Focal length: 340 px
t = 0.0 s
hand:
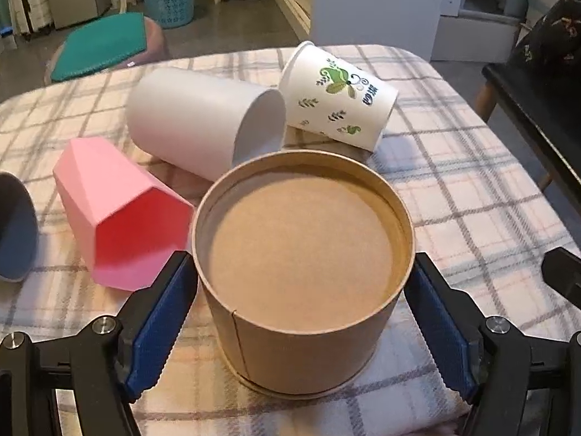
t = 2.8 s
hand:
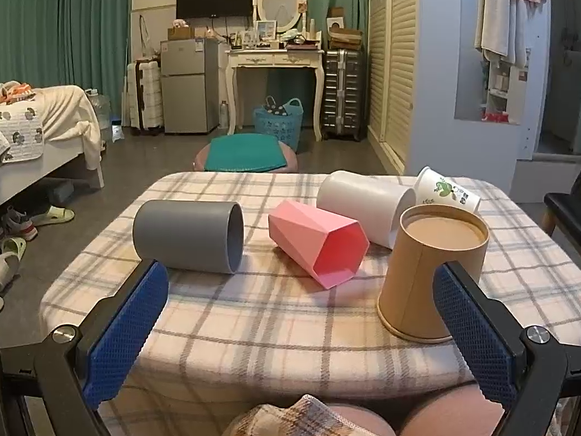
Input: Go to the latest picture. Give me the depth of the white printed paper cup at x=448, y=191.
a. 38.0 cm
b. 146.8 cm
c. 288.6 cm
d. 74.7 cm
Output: a.
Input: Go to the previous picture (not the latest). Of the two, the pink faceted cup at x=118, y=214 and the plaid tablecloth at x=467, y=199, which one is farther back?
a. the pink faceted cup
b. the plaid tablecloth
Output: b.
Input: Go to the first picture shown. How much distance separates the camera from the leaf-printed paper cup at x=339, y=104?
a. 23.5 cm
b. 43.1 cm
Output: a.
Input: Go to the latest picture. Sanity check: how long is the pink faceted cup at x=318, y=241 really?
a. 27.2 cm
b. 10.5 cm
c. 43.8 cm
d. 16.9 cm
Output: b.
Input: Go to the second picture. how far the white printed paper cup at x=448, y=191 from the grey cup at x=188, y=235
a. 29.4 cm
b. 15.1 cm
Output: a.
